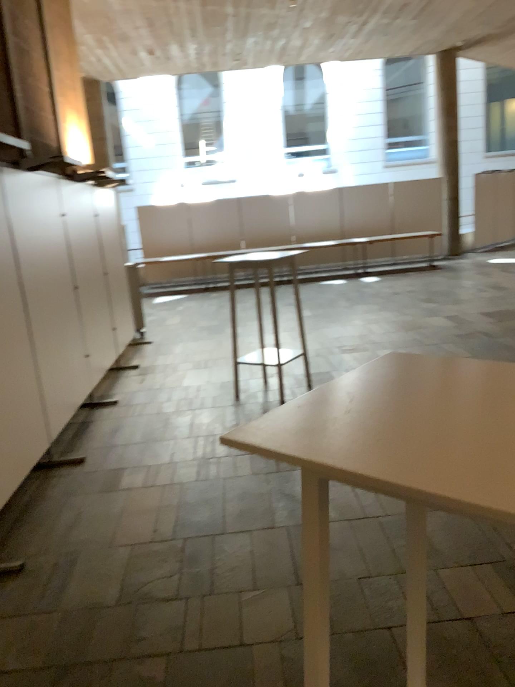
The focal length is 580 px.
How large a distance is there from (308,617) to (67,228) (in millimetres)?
4505

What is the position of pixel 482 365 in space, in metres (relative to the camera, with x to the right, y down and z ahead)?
(0.48, 0.06, 1.21)

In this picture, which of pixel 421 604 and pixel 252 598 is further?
pixel 252 598

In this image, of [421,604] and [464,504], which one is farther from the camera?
[421,604]

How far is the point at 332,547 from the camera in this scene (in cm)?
259

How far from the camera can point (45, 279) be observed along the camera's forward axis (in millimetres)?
4266

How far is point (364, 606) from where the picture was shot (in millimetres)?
2221

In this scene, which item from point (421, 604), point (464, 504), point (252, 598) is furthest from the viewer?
point (252, 598)

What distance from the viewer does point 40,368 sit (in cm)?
394

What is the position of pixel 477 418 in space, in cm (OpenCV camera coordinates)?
(35, 13, 92)

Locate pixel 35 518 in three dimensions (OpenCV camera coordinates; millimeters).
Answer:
(-1209, 993, 3146)

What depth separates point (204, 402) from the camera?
187 inches

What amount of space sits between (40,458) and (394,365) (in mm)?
3201

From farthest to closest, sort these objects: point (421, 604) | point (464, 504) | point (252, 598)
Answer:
point (252, 598) → point (421, 604) → point (464, 504)

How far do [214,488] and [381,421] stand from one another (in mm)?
2486

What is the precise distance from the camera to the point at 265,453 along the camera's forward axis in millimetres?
919

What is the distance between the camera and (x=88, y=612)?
2.34m

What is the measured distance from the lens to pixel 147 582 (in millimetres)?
2492

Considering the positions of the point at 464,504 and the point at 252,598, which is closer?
the point at 464,504

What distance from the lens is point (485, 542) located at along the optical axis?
2.55 metres

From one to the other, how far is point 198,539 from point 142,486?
745mm

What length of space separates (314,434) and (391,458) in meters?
0.15

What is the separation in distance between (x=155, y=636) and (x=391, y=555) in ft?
3.51
